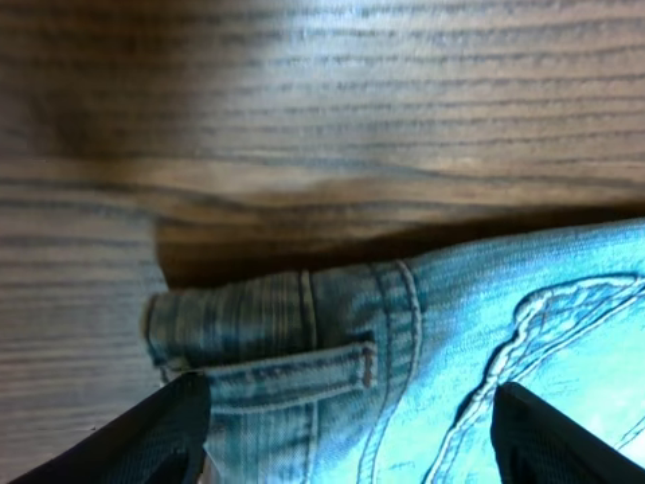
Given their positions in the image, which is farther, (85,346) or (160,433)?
(85,346)

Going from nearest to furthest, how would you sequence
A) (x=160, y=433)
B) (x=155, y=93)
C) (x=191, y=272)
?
(x=160, y=433) → (x=155, y=93) → (x=191, y=272)

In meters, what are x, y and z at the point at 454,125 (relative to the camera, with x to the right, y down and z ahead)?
(0.035, -0.031, 0.113)

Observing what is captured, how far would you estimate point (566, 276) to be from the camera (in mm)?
126

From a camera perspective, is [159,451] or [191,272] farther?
[191,272]

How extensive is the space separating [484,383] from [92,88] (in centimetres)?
14.0

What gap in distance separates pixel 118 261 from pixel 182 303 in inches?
0.92

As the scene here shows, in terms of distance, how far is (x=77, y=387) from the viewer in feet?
0.435

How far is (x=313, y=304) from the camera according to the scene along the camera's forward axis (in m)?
0.106

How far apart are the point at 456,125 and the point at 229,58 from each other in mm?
59

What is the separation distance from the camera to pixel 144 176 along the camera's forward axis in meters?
0.106

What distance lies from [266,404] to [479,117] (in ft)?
0.294

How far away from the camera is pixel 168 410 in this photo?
0.256ft

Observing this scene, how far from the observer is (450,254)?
117 millimetres

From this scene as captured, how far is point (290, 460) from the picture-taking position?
11.0 centimetres

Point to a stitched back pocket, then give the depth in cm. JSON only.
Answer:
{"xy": [595, 335], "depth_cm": 15.1}

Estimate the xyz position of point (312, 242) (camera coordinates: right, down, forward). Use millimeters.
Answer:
(-3, 0, 122)

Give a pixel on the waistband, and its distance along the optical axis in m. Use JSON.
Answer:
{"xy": [313, 316], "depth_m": 0.105}

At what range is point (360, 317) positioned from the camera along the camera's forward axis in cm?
10.6
